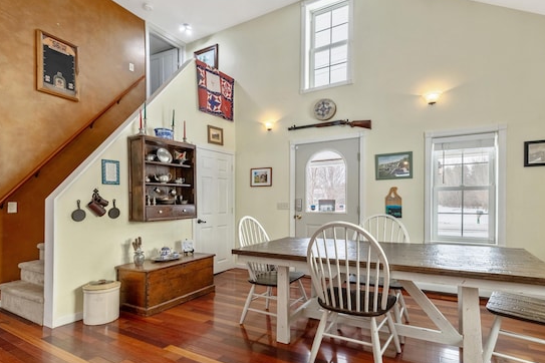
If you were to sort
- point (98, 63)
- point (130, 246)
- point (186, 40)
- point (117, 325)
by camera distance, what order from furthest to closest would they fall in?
1. point (186, 40)
2. point (98, 63)
3. point (130, 246)
4. point (117, 325)

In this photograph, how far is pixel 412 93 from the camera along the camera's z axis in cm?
412

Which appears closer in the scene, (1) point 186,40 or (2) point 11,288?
(2) point 11,288

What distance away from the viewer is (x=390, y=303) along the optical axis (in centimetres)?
206

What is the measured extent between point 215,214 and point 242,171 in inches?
35.6

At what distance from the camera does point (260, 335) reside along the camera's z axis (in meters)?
2.60

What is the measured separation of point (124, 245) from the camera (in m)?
3.44

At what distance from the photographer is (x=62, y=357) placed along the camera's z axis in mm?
2221

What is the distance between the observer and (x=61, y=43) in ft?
13.5

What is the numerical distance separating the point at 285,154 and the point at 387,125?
1.56m

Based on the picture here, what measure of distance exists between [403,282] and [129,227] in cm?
286

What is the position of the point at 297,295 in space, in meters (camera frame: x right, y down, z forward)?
(0.30, 1.37, 3.72)

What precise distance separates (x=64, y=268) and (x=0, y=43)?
2662 millimetres

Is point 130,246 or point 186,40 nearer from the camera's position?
point 130,246

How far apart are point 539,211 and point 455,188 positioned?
2.69ft

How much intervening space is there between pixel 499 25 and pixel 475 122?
111cm

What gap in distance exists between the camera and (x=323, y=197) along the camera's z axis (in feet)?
15.3

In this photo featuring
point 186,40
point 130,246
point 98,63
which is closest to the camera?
point 130,246

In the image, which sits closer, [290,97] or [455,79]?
[455,79]

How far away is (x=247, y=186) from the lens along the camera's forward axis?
5312 millimetres

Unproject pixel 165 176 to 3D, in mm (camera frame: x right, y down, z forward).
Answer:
(-1307, -53, 3768)

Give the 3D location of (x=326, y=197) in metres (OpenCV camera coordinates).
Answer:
(0.80, 0.23, 4.62)

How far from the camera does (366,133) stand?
436 centimetres
